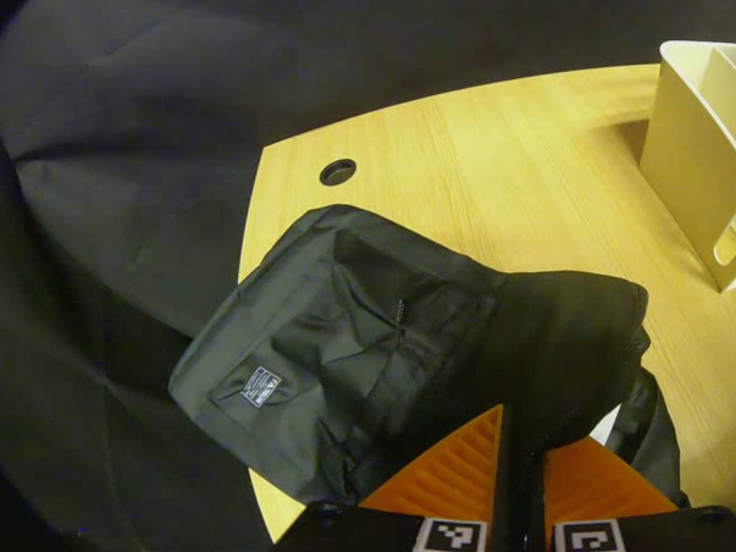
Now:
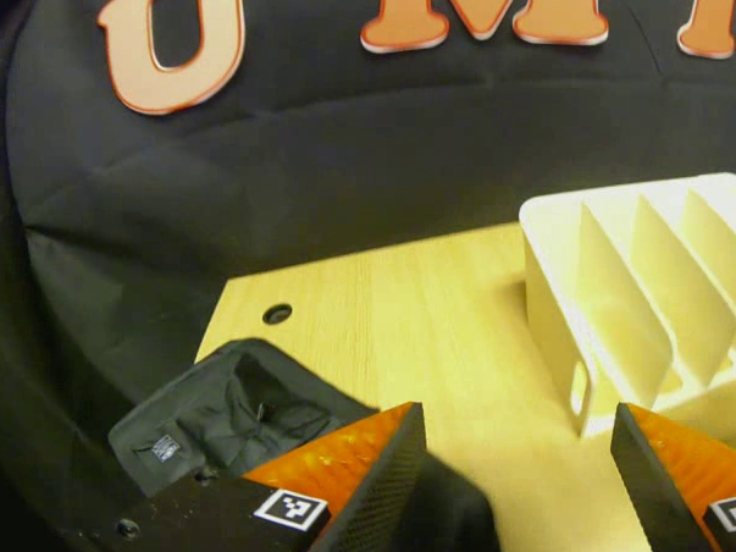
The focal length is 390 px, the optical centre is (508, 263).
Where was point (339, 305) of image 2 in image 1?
[415, 155]
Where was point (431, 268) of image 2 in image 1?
[516, 116]
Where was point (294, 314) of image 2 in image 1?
[360, 170]
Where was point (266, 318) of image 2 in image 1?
[324, 178]
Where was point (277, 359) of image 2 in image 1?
[380, 230]
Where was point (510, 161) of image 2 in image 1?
[604, 11]
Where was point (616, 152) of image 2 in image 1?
[700, 17]
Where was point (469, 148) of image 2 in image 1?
out of view
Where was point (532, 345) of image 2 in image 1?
[647, 197]
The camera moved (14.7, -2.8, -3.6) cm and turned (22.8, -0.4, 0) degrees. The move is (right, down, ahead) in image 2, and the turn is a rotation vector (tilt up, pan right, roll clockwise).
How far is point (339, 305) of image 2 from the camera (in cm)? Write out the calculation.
In image 1: (415, 155)
Lens distortion: too large to triangulate
Estimated depth ≈ 57.2 cm
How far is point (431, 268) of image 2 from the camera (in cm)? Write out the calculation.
In image 1: (516, 116)
Lens distortion: too large to triangulate
Estimated depth ≈ 65.1 cm
